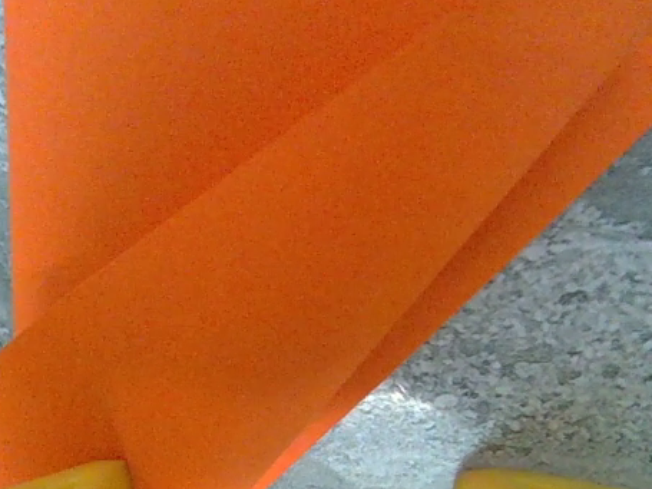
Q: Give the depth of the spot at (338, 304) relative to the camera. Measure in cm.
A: 7.3
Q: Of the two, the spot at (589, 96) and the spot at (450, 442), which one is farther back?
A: spot at (450, 442)
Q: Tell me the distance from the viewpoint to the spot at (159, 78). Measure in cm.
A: 7.4
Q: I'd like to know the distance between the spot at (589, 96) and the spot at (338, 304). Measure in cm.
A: 3.7
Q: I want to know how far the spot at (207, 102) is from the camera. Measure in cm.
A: 7.3
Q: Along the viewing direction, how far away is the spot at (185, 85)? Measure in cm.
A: 7.3
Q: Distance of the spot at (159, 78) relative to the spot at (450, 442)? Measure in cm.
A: 6.9
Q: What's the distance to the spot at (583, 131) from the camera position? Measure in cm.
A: 6.4
